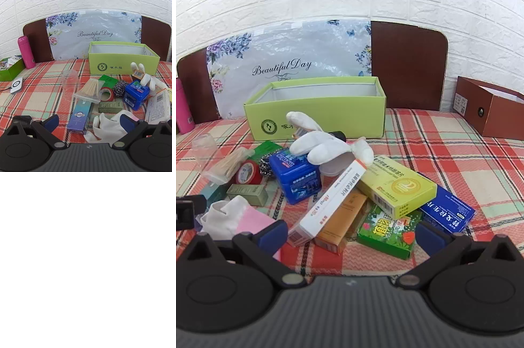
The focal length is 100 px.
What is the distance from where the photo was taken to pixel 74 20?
1.360 ft

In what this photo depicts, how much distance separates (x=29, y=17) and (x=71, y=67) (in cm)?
40.5

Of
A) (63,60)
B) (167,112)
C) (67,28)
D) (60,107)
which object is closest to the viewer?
(167,112)

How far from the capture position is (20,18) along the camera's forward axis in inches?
16.14

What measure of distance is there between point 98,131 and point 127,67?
263mm

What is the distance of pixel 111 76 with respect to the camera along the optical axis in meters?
0.37

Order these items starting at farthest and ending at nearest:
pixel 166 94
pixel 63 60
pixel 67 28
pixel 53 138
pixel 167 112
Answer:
pixel 63 60, pixel 67 28, pixel 166 94, pixel 167 112, pixel 53 138

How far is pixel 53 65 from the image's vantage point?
1.626 ft

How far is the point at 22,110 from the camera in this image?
0.27 meters

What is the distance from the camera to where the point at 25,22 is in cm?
42.9

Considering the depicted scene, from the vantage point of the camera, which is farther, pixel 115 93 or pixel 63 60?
pixel 63 60

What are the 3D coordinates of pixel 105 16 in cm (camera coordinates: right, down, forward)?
(8.7, -33.1, 39.4)

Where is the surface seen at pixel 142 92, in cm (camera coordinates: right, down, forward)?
(13.8, 1.4, 22.1)

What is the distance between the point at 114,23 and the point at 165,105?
0.42m

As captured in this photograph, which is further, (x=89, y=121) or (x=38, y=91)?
(x=38, y=91)

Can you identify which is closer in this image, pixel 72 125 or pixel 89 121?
pixel 72 125

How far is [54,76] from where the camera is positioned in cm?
40.9

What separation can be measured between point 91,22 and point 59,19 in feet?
0.53

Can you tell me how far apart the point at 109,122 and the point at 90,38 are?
0.42m

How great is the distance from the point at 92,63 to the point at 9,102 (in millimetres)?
348

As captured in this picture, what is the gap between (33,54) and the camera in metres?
0.54

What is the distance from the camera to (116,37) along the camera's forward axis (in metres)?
0.45

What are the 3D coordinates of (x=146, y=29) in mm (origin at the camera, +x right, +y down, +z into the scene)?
(312, -298, 400)
